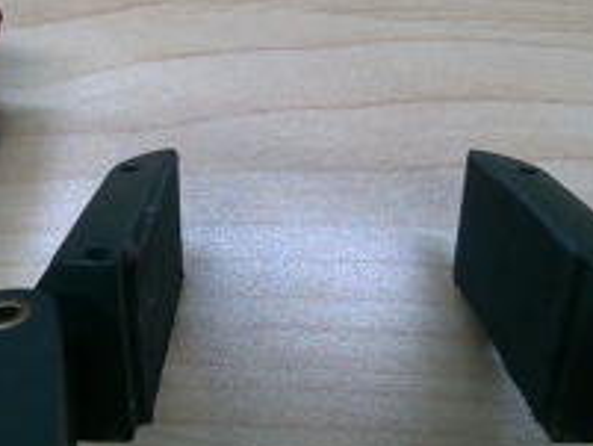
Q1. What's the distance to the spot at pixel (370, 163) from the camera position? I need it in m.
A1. Its depth is about 0.123m.

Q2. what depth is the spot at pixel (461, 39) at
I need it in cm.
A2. Depth: 13.7cm.

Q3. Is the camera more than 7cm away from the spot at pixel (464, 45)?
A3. Yes

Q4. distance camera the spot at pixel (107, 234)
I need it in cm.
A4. About 7.3cm from the camera.

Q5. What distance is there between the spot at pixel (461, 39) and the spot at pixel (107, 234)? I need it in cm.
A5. Roughly 9.5cm in a straight line.

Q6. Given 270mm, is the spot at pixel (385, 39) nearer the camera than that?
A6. Yes

